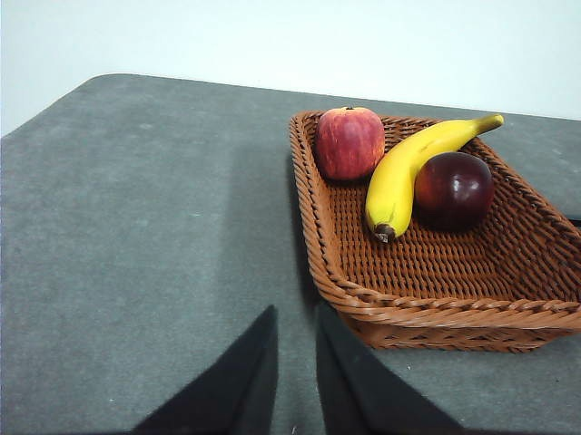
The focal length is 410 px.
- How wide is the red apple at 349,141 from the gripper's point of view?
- 2.6 in
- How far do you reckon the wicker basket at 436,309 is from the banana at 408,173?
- 7.1 in
